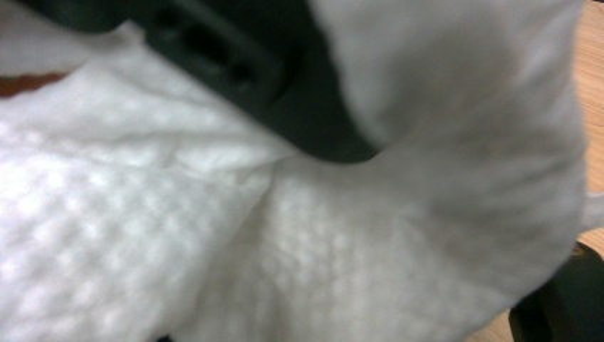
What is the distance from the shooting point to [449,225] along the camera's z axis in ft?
0.21

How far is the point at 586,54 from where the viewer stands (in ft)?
0.85

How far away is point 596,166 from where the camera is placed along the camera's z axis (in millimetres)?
185

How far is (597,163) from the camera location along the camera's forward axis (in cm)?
18.5

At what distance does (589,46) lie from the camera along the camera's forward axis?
0.27m

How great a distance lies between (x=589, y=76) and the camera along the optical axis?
0.785 ft

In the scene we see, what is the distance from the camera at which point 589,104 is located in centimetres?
21.9

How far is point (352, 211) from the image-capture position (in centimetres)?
6.7
